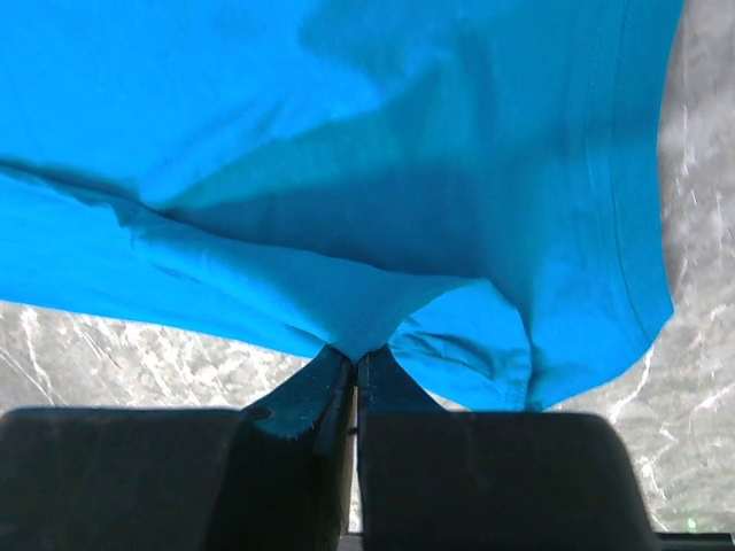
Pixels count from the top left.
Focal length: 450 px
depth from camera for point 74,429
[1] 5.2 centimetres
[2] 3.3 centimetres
2

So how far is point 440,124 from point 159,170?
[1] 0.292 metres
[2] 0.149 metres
2

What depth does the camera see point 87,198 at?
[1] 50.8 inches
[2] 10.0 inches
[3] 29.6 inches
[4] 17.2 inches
2

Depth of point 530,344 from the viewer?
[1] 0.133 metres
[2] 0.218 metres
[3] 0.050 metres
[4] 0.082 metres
2

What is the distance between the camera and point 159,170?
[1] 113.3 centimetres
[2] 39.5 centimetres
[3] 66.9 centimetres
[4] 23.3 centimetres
4

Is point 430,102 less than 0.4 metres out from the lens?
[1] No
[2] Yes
2

